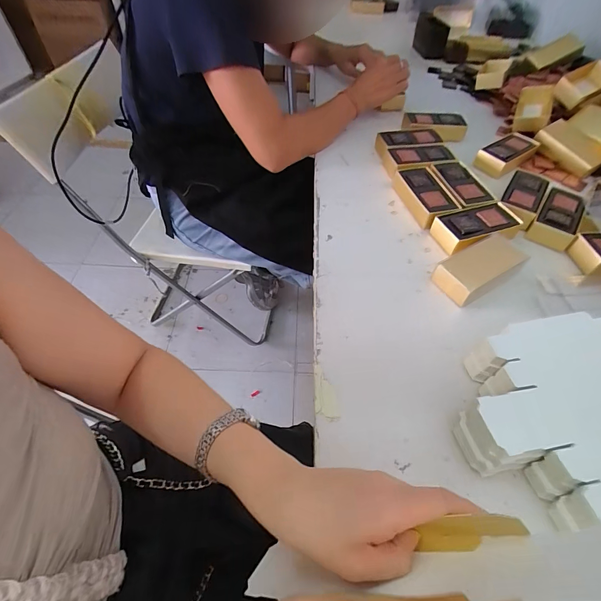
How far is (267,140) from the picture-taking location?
1.968 ft

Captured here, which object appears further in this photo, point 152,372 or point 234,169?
point 234,169

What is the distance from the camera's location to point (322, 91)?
2.874 feet

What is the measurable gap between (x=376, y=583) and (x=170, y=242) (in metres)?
0.838

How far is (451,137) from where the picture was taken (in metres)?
0.674

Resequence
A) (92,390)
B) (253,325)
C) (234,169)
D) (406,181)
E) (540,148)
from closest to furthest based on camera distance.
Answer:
(92,390), (406,181), (540,148), (234,169), (253,325)

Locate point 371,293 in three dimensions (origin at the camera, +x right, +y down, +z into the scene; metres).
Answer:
(0.094, -0.009, 0.450)

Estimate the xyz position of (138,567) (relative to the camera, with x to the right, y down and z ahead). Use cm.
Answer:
(-16.5, 27.3, 34.7)

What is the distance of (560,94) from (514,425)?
68.9cm

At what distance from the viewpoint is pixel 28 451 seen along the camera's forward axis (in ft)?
0.658

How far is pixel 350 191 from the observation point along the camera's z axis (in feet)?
1.855

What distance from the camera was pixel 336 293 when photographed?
0.440 meters

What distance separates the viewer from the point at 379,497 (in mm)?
208

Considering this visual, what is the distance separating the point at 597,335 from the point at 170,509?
0.516 meters

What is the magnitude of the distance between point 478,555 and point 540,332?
0.814 ft

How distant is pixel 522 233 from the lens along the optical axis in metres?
0.513

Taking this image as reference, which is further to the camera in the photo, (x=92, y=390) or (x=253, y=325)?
(x=253, y=325)

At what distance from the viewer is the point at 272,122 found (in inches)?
22.69

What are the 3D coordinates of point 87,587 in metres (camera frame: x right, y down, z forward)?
(-0.165, 0.222, 0.263)

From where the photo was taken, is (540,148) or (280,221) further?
(280,221)

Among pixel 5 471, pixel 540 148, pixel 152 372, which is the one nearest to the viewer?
pixel 5 471

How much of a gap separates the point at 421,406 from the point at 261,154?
1.605ft

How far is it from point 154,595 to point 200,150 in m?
0.751
